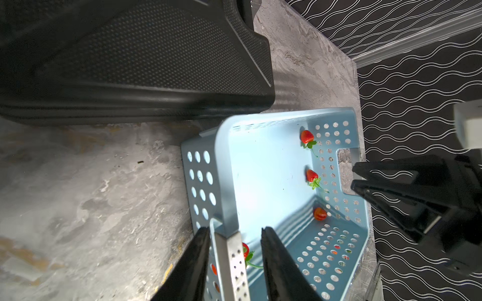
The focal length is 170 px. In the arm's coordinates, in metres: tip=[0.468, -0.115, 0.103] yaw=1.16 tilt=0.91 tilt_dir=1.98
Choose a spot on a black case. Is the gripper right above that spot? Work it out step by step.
Black case: pixel (99, 61)
Where the gripper would land: (219, 231)
Offset right in the picture ≈ -0.068 m
Offset up in the picture ≈ 0.084 m
Picture right, in the arm's axes = (cos(yaw), sin(yaw)) = (cos(1.16), sin(1.16)) = (0.399, 0.917)
Picture up, in the arm's axes = (-sin(yaw), cos(yaw)) = (-0.917, 0.399)
Move = offset right * picture right + offset up * picture up = -0.068 * (0.399, 0.917) + 0.084 * (-0.917, 0.399) = (-0.104, -0.029) m
Goal = tip + move = (0.468, -0.115) + (-0.104, -0.029) = (0.364, -0.144) m
Length of the move = sqrt((-0.104)^2 + (-0.029)^2) = 0.108 m
Lined up (within 0.02 m)? 0.108 >= 0.02, so no
